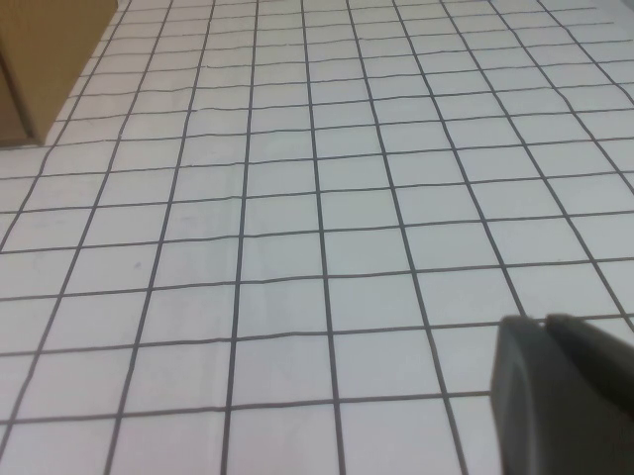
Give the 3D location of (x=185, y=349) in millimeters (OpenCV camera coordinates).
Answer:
(-59, 51, 288)

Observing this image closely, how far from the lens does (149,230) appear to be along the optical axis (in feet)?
1.174

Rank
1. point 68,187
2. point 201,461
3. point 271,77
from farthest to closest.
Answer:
1. point 271,77
2. point 68,187
3. point 201,461

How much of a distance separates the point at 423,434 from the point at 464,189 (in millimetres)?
173

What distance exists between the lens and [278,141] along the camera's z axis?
42.5cm

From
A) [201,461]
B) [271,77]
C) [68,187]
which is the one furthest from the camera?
[271,77]

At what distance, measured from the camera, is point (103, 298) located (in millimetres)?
317

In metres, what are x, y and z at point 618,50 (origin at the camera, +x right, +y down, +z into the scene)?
(0.257, -0.161, 0.500)

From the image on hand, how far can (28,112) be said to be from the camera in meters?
0.415

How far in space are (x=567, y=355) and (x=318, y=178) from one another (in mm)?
307

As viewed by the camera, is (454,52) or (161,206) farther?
(454,52)

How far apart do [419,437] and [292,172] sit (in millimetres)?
202

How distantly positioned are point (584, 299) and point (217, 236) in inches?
7.85

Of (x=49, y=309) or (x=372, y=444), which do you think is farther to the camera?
(x=49, y=309)

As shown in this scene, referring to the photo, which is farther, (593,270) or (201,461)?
(593,270)

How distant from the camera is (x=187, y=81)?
50.1 cm

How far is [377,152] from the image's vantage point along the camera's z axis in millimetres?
406

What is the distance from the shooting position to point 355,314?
299 mm

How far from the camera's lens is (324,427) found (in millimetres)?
253

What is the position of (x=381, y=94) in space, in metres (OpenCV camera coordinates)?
(0.057, -0.117, 0.467)

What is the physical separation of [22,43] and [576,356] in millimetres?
422

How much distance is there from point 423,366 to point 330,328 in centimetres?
4.8

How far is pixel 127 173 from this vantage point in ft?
1.325
